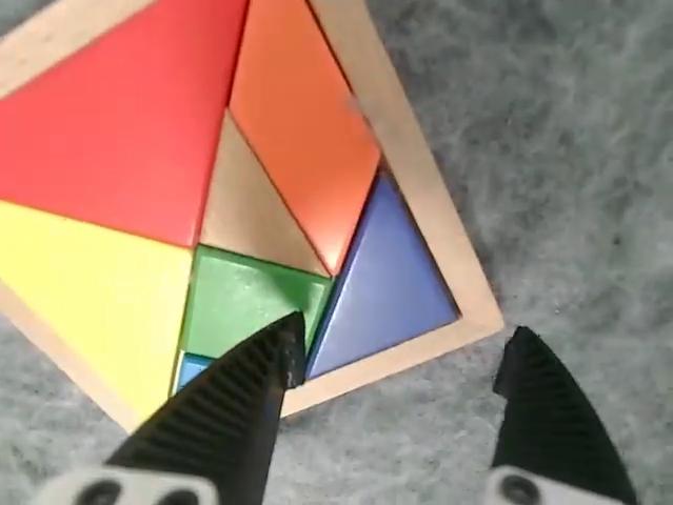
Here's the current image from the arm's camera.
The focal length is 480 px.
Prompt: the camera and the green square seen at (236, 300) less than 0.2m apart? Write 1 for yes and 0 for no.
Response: 1

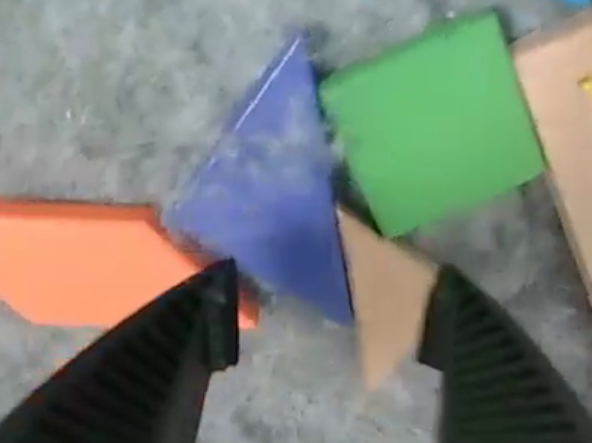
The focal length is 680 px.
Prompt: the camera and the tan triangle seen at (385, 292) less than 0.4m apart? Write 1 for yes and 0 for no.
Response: 1

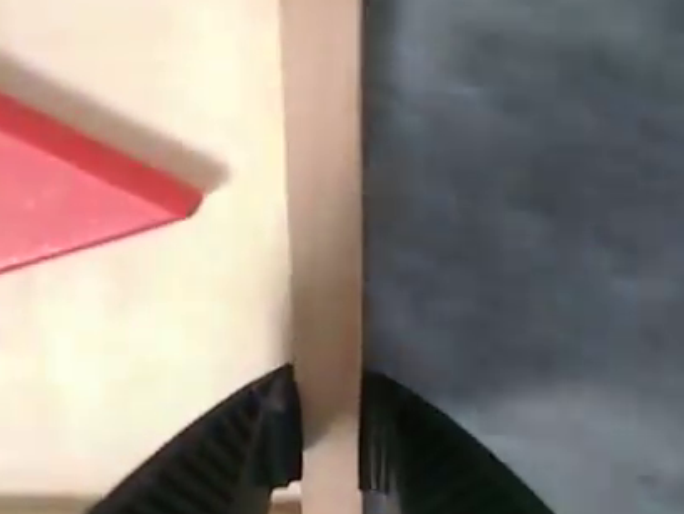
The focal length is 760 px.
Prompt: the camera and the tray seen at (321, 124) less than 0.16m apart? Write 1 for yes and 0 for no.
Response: 1

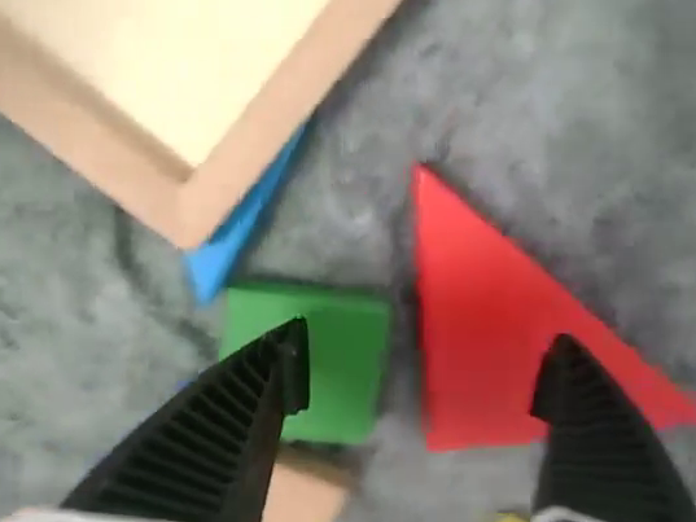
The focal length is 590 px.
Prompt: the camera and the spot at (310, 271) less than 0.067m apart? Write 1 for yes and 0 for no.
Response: 0

